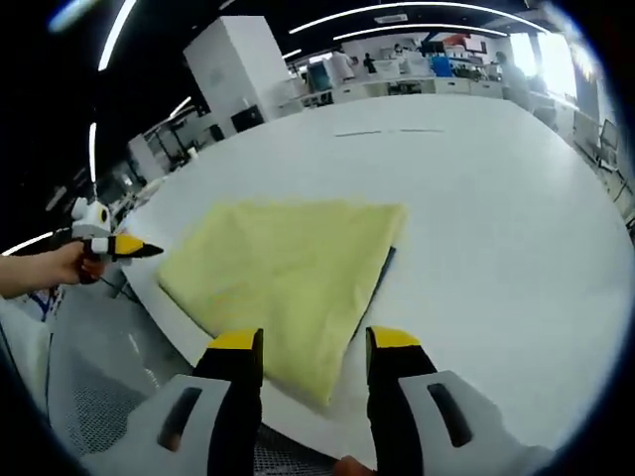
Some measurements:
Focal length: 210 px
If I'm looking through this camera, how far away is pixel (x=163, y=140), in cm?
499.4 cm
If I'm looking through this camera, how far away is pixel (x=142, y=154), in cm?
465.6 cm
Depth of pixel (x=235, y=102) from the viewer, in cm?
248.5 cm
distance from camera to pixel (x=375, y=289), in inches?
7.0 in
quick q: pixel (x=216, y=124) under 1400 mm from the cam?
no
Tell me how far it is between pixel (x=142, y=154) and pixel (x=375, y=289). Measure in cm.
763.5 cm
